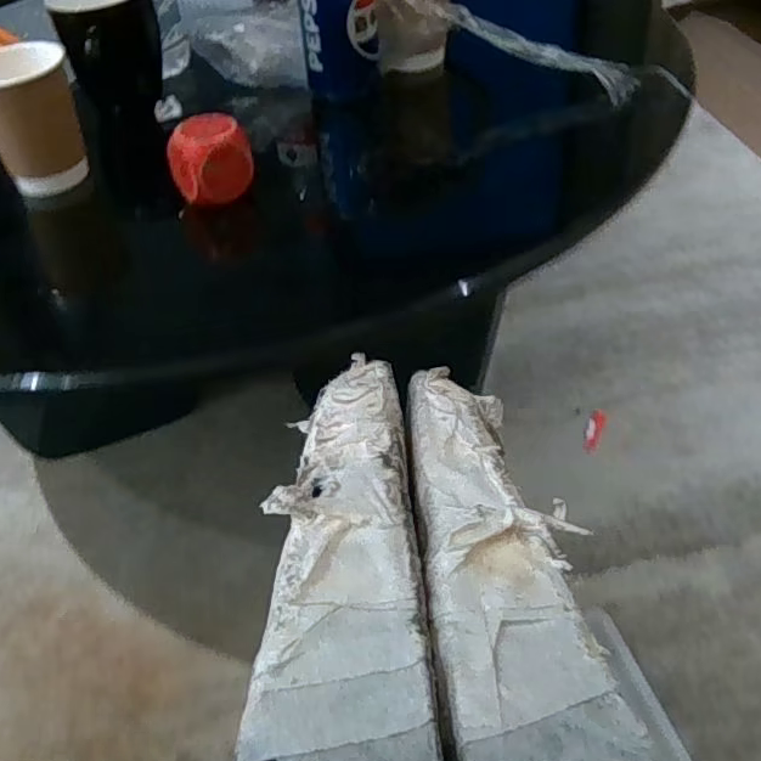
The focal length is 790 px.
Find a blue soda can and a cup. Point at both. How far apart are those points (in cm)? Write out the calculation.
Blue soda can: at (337, 65), depth ~ 67.1 cm
Cup: at (13, 80), depth ~ 56.3 cm
Offset in the image plane ~ 24.3 cm
Depth offset = 67.1 - 56.3 = 10.8 cm
Straight-line distance = sqrt(offset in the image plane**2 + depth offset**2) = sqrt(24.3**2 + 10.8**2) = 26.6 cm
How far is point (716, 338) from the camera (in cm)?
104.1
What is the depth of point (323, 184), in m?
0.602
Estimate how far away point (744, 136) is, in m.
1.424
